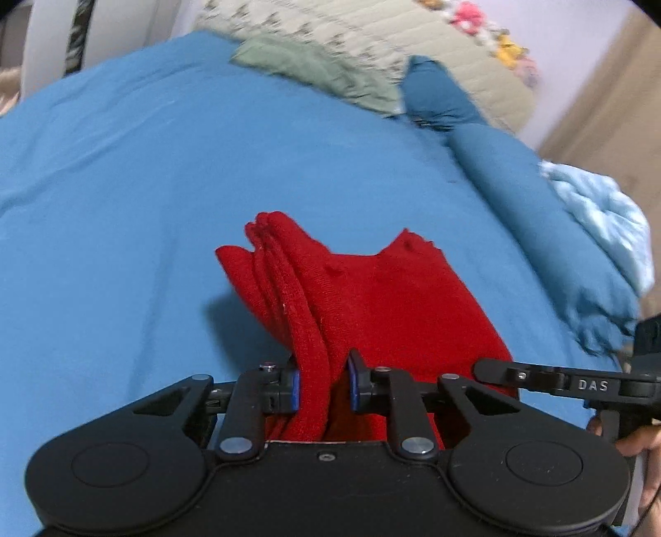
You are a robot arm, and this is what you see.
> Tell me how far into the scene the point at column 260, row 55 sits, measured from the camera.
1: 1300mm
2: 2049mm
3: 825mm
3
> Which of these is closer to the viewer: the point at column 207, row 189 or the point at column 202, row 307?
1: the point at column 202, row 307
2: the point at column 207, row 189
1
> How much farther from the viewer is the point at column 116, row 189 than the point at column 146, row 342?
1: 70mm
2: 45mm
1
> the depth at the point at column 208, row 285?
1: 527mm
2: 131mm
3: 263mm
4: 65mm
3
